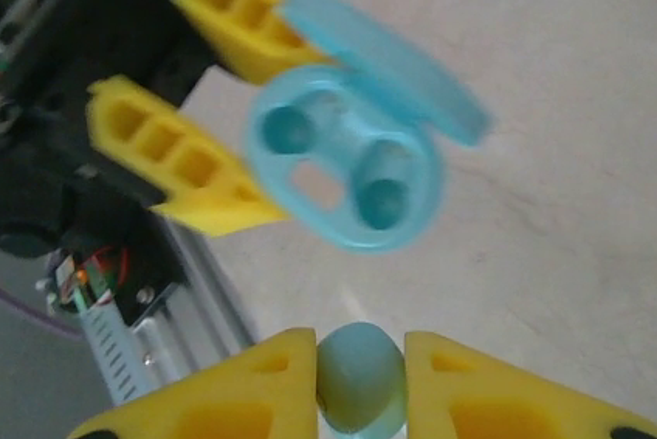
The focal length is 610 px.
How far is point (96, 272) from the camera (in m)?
0.528
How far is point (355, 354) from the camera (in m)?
0.088
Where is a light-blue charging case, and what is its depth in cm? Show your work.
Location: (354, 118)
Edges: (272, 81), (442, 186)
Size in the image = √((442 - 272)² + (186 - 81)²) = 200 px
Actual size ≈ 5.5 cm
Depth = focal length × actual size / size in the image = 610 × 5.5 / 200 = 16.8 cm
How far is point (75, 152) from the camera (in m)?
0.165
